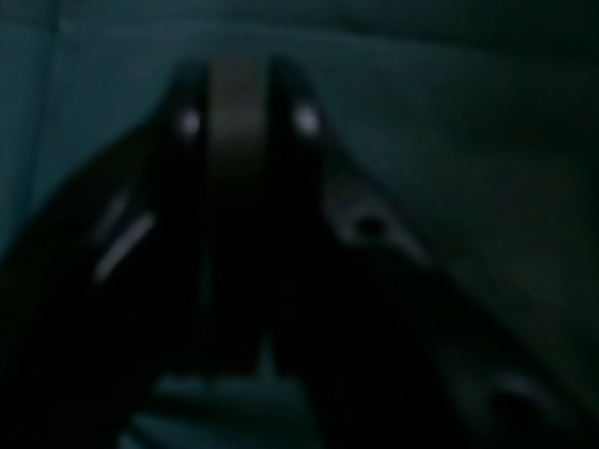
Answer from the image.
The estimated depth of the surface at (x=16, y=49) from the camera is 22 cm.
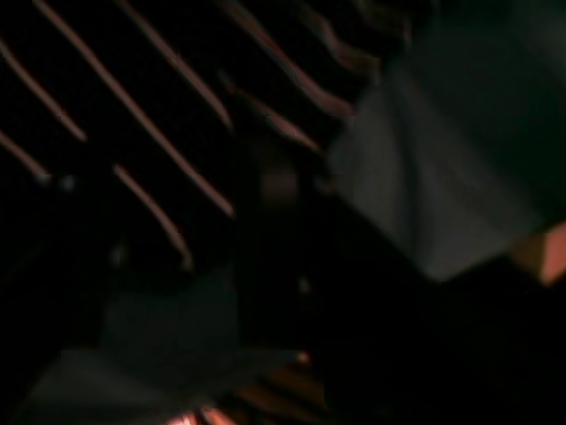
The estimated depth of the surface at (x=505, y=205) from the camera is 30 cm.
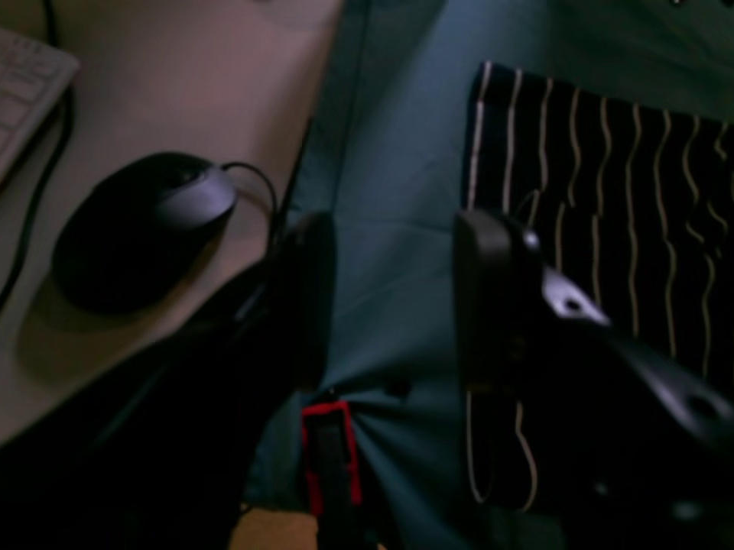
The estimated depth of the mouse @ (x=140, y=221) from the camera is 23 cm.
